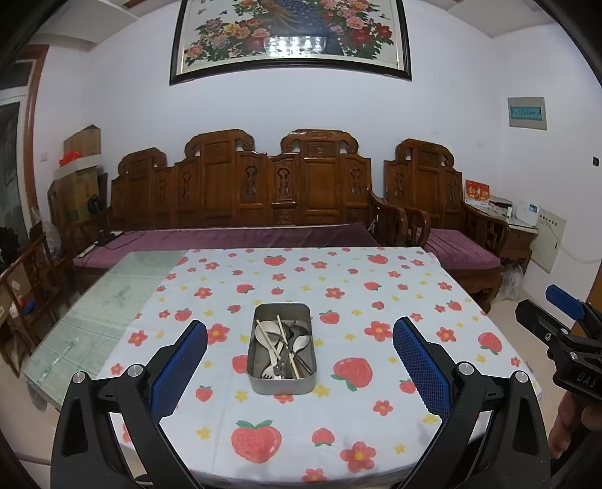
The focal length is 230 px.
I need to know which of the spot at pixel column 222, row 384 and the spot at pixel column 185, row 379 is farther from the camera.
Looks like the spot at pixel column 222, row 384.
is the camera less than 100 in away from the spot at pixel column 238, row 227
yep
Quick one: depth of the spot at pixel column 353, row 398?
Depth: 13.7 in.
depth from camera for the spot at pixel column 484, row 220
Roughly 47.4 in from the viewpoint.
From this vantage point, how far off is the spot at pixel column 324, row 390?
Roughly 14.4 in from the viewpoint.
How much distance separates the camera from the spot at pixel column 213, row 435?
Looks like 10.7 in.
